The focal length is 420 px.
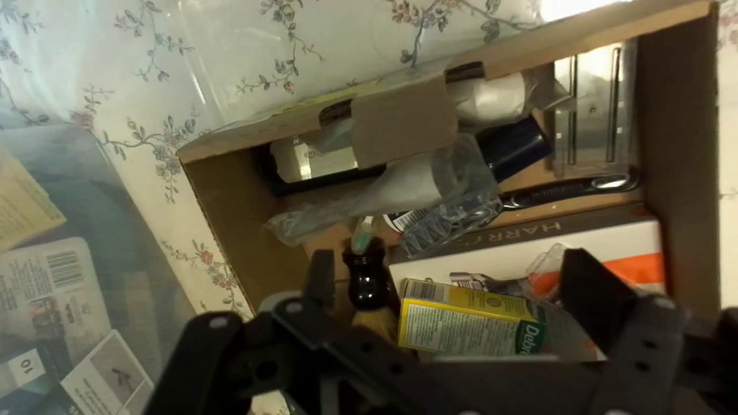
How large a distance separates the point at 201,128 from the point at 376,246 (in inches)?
6.80

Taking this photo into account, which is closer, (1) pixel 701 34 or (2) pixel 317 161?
(1) pixel 701 34

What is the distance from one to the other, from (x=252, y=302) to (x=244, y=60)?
7.13 inches

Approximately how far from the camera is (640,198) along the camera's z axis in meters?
0.293

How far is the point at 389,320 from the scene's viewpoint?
35.5cm

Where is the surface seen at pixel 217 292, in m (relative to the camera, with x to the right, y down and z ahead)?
(-0.147, 0.078, 0.403)

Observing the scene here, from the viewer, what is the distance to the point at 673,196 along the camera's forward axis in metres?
0.261

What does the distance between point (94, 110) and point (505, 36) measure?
13.16 inches

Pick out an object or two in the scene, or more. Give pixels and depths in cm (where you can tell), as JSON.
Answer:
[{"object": "yellow box", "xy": [467, 319], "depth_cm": 31.5}, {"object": "open cardboard carton", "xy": [680, 172], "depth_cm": 25.0}, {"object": "black-handled brush", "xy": [367, 283], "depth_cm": 34.5}, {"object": "clear plastic tub", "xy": [86, 163]}, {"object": "white-and-orange box", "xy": [501, 260], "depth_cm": 30.5}]

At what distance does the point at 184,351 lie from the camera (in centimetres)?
9.7

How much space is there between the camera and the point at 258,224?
0.319 meters

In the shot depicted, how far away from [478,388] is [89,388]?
1.059 feet

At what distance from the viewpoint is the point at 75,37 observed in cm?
33.6

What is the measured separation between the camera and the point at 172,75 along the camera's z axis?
335 mm

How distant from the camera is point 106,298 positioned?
0.337m

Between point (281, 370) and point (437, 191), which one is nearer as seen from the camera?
point (281, 370)

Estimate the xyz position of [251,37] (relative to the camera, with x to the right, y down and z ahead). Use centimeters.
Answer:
(-9.0, -12.9, 31.4)

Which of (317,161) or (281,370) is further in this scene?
(317,161)
